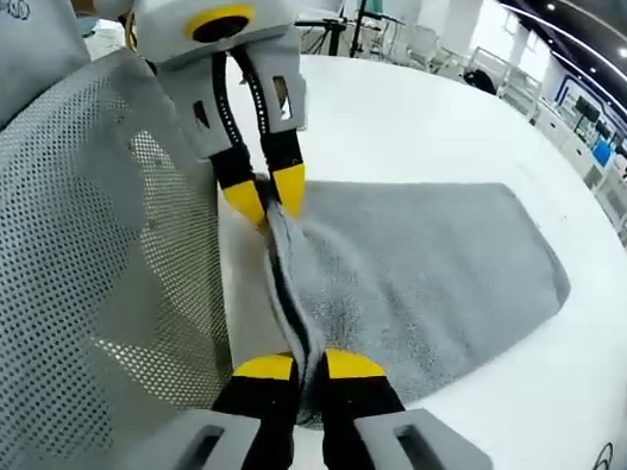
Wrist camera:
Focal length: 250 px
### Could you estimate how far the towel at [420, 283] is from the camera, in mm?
182 millimetres.

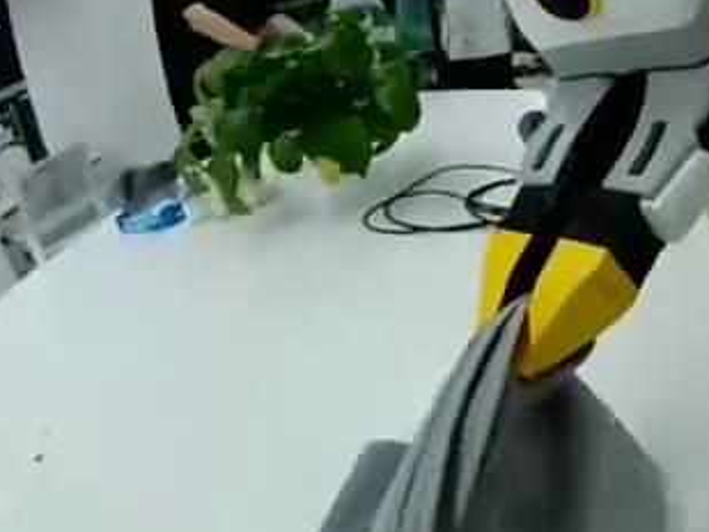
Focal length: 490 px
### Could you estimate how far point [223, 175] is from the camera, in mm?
663 millimetres.

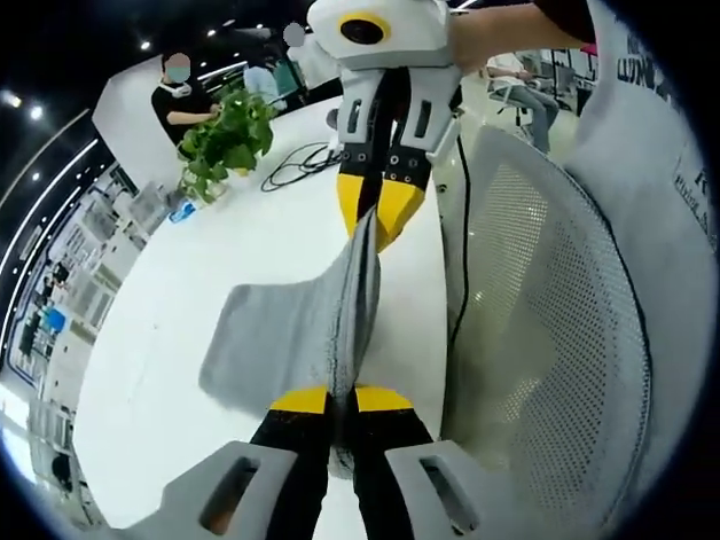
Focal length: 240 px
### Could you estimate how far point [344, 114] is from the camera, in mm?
145 millimetres.

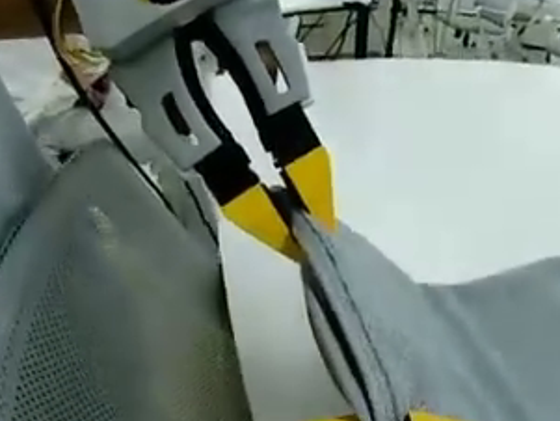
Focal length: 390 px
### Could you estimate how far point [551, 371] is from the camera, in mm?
239 millimetres.

